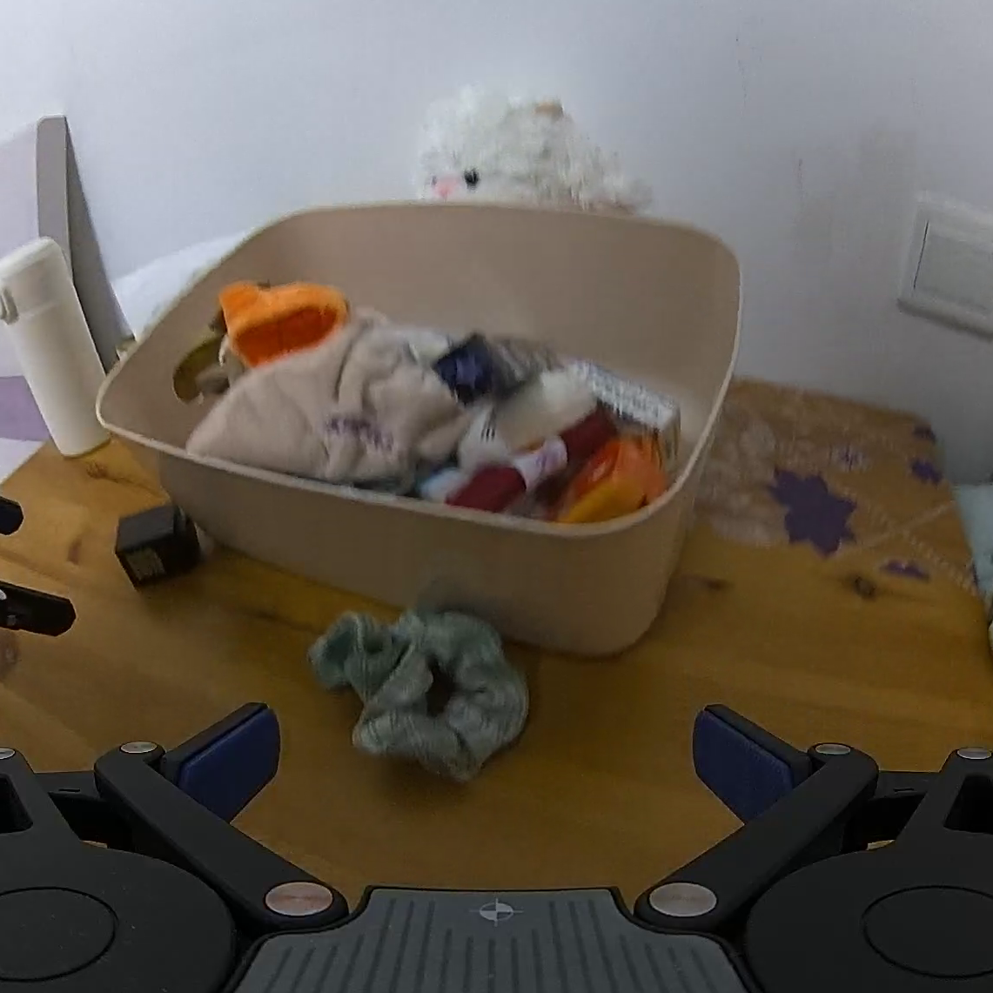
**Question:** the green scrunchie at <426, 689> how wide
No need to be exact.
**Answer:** 7 centimetres.

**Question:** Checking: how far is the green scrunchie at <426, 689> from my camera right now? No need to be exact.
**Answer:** 24 centimetres.

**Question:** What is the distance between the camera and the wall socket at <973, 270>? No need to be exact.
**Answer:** 34 centimetres.

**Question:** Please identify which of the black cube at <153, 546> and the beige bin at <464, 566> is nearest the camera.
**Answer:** The beige bin.

